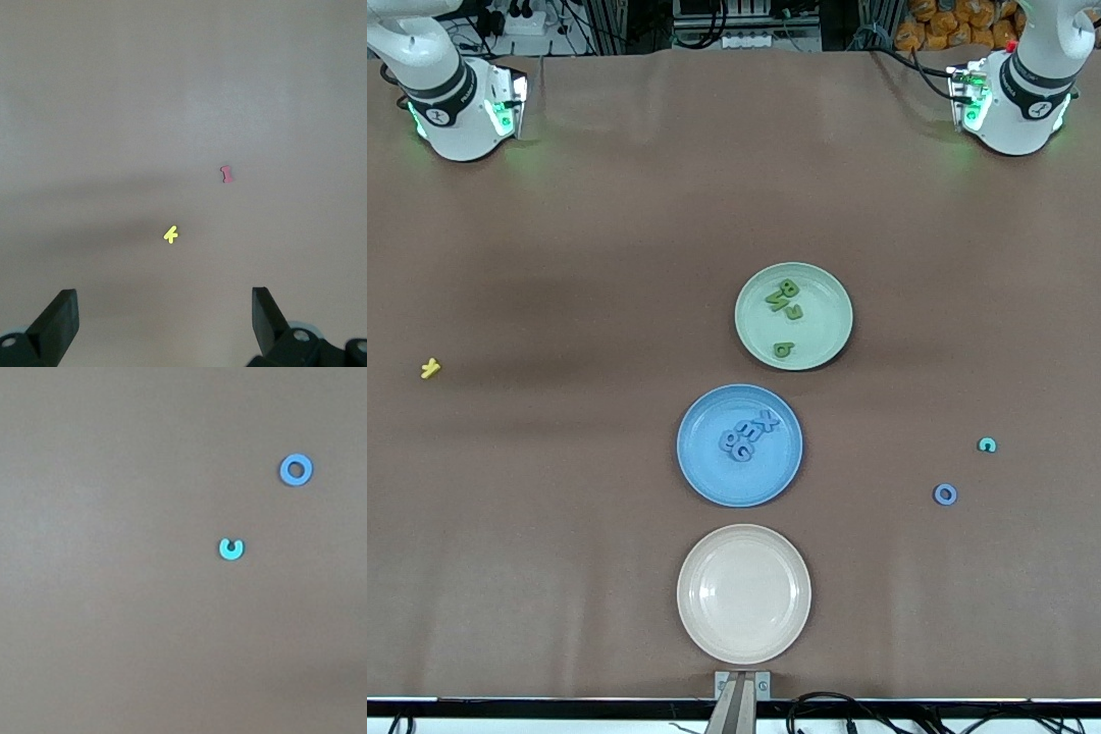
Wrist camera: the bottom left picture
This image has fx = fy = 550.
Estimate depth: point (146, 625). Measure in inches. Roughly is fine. Point (146, 625) sits about 24 inches away.
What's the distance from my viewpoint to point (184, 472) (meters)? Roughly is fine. 0.61 meters, roughly.
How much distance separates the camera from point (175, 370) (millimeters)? Looks like 610 millimeters.
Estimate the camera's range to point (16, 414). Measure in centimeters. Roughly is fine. About 62 centimeters.
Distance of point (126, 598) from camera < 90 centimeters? yep
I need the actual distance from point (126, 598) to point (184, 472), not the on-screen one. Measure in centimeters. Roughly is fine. The distance is about 15 centimeters.
